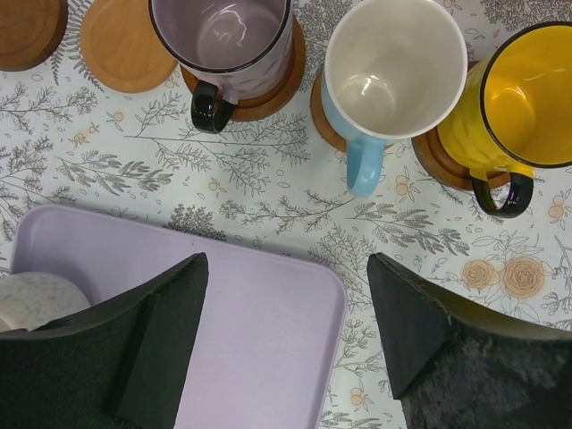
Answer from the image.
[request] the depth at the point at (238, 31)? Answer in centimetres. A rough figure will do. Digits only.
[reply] 29
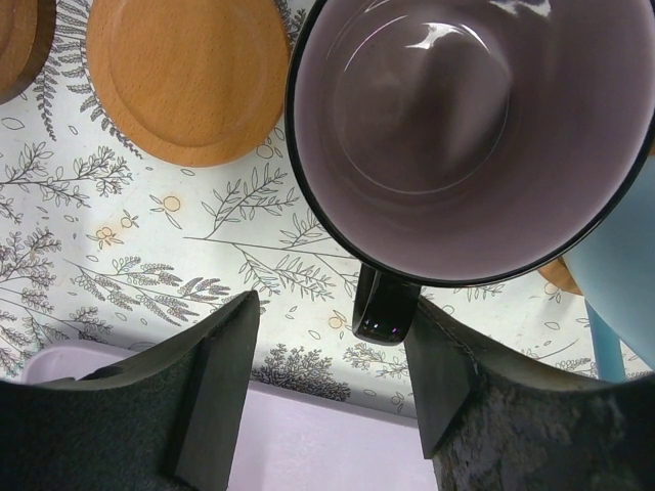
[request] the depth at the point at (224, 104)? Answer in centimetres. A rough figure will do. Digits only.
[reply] 18
